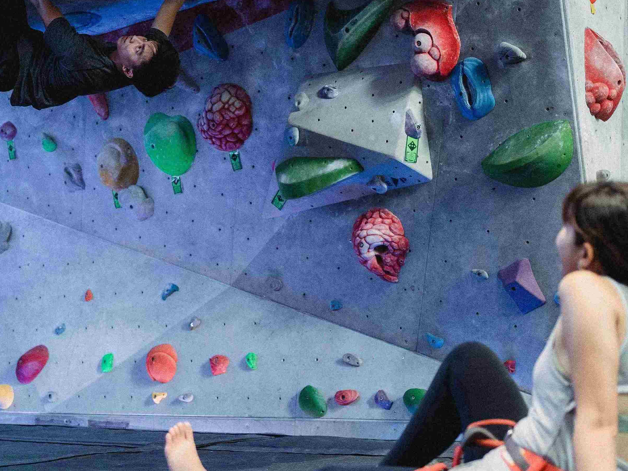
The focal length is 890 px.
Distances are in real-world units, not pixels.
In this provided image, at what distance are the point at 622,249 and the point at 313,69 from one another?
306cm

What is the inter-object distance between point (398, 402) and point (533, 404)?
104 inches

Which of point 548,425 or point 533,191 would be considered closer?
point 548,425

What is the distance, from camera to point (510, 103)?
3.80m

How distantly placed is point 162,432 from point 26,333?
4.22ft

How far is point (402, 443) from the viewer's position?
1875 millimetres

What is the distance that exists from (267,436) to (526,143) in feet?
5.91

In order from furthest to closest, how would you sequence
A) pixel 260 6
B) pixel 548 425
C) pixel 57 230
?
pixel 57 230, pixel 260 6, pixel 548 425

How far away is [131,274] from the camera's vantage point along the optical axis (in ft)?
16.6

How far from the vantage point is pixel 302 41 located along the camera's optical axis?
4.26 metres

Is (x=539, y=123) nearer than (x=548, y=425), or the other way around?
(x=548, y=425)

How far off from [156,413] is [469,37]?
2507mm

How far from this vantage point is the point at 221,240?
15.6ft

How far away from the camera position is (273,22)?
4384 millimetres

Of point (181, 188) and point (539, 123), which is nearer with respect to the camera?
point (539, 123)

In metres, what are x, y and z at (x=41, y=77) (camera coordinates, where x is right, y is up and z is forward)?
(-1.10, 0.64, 3.54)

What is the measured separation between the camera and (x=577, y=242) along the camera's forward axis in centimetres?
142

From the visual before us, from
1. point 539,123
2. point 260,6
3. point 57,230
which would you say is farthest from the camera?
point 57,230

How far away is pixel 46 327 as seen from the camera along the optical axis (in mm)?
5257

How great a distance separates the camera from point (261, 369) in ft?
14.7

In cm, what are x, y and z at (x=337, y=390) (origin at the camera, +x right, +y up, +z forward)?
(11, -74, 425)

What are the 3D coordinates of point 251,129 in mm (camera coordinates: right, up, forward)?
(-320, 538, 4523)

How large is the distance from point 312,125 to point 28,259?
2.35m
